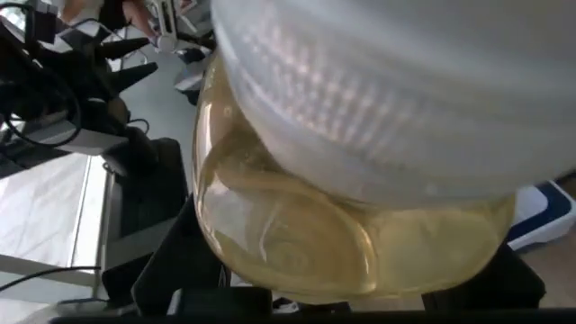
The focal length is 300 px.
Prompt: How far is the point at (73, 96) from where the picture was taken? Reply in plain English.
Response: 462 mm, roughly.

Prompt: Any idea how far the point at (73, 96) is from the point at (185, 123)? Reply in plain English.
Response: Close to 1647 mm.

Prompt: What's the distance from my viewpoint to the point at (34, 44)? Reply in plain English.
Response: 424 mm.

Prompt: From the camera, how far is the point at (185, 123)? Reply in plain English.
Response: Approximately 2059 mm.

